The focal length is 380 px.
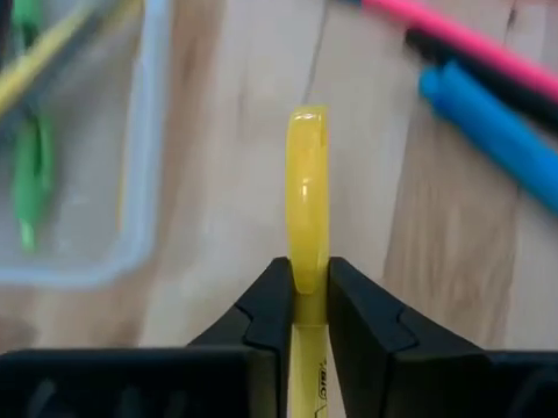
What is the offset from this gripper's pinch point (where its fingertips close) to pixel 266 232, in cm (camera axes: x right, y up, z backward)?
(-1.5, 1.1, -4.2)

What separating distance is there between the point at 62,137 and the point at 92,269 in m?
0.060

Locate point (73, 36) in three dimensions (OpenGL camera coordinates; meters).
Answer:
(-0.082, 0.069, -0.149)

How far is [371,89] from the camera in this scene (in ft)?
0.514

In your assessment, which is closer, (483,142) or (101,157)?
(483,142)

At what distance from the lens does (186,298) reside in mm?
149

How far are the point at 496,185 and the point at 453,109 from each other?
0.112 ft

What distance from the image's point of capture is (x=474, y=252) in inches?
5.60

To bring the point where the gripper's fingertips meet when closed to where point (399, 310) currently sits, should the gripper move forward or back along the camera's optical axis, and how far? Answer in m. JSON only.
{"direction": "back", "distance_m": 0.037}

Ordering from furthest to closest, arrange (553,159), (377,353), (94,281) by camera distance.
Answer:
(94,281)
(553,159)
(377,353)

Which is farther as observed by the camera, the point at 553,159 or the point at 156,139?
the point at 156,139

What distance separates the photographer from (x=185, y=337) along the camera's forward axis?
0.147 metres

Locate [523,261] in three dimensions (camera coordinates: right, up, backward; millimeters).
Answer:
(92, -20, -140)

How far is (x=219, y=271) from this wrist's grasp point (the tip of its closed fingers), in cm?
5.3

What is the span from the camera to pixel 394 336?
0.063 m

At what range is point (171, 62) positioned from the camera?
16.7 cm

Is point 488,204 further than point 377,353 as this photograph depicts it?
Yes

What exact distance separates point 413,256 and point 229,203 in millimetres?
75

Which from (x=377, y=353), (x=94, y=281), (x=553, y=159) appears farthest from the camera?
(x=94, y=281)

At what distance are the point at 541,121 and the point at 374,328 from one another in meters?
0.125

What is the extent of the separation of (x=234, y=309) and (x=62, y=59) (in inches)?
5.30

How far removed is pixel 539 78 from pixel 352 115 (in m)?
0.073

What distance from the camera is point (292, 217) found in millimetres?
100

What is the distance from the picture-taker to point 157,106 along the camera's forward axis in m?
0.163

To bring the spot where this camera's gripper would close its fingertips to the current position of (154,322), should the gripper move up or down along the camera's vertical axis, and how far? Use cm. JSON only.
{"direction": "down", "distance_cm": 2.5}

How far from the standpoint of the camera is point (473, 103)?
13.8 centimetres

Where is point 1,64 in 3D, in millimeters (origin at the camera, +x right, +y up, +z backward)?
(-122, 63, -164)
